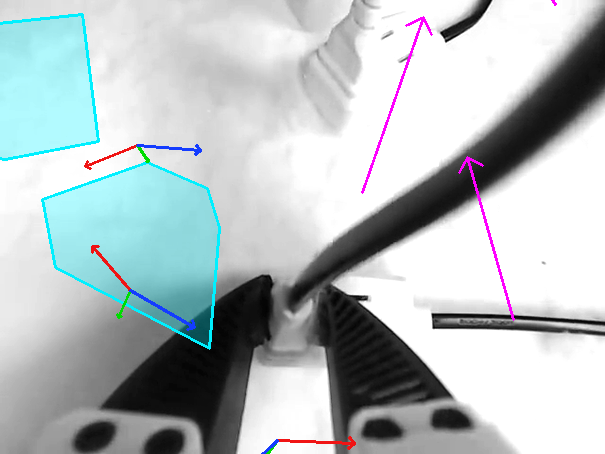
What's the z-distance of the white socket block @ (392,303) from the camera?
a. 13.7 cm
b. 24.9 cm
a

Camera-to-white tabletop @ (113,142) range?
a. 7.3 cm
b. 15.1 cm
b

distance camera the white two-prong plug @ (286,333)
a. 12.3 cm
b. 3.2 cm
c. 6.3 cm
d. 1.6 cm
a

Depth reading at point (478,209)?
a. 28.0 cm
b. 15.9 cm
b

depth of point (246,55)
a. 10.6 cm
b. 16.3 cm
b

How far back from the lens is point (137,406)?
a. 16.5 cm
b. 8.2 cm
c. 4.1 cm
b

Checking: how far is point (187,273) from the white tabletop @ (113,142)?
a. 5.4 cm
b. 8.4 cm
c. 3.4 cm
a

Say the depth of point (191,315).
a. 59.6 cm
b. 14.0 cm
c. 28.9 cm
b

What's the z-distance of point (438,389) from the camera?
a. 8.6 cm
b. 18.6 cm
a

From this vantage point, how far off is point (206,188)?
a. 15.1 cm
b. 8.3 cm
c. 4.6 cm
a

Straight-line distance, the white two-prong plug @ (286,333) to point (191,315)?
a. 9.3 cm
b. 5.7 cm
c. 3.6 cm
c

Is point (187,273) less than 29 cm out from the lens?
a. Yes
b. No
a

